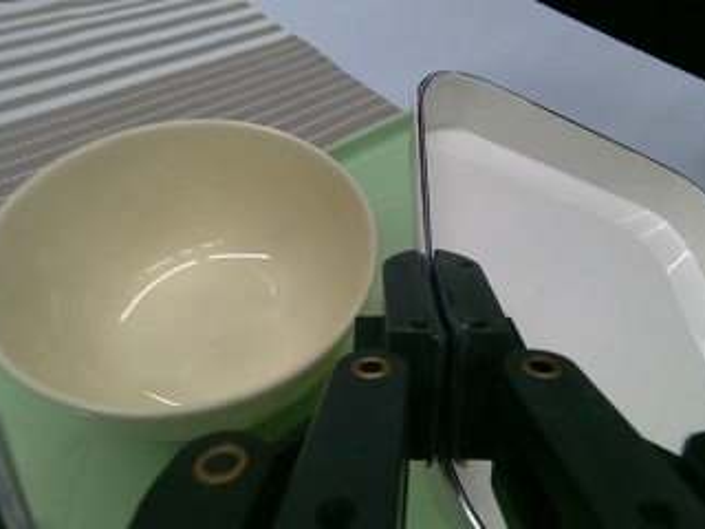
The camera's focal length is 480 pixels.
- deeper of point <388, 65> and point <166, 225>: point <388, 65>
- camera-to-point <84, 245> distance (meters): 0.18
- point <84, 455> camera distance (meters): 0.17
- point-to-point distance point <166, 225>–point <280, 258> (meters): 0.05
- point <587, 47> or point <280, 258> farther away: point <587, 47>
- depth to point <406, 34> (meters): 0.40
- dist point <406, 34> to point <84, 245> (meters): 0.32
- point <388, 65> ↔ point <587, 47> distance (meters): 0.20
